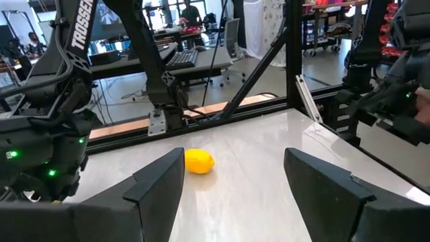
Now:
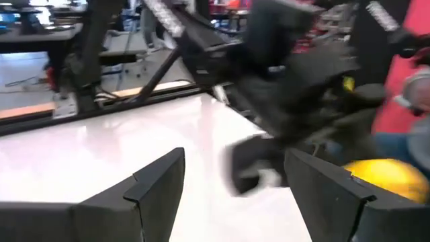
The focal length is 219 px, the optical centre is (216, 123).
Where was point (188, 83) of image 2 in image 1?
[273, 97]
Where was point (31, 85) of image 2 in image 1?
[138, 96]
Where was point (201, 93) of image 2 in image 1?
[288, 109]
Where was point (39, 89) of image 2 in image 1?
[143, 100]
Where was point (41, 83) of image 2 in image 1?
[144, 94]
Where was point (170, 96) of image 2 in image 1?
[255, 112]
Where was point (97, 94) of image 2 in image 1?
[184, 112]
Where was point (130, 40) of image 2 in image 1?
[215, 53]
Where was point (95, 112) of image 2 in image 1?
[182, 130]
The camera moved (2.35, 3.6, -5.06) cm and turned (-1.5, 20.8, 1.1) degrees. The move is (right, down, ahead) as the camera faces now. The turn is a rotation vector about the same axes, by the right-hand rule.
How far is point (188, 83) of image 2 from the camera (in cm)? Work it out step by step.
Same point in image 1: (273, 97)
Lens distortion: small
Corrected for the turn = (273, 97) rotated by (1.5, -20.8, -1.1) degrees = (192, 92)
Parallax in y = 92 − 83 = 9 px, too small to triangulate
Depth ≈ 81.7 cm
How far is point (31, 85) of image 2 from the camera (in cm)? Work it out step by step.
Same point in image 1: (138, 96)
Lens distortion: small
Corrected for the turn = (138, 96) rotated by (1.5, -20.8, -1.1) degrees = (28, 86)
Parallax in x = 28 − 31 = -3 px, too small to triangulate
Depth ≈ 293.5 cm
